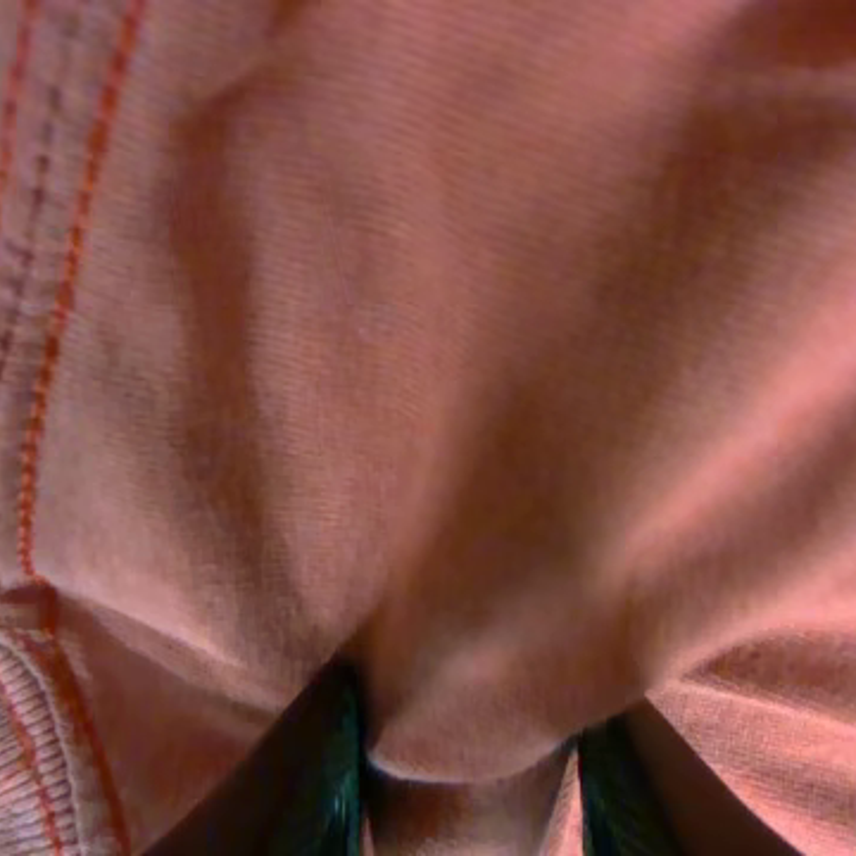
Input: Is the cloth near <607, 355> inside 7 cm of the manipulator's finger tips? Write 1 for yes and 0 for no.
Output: 1
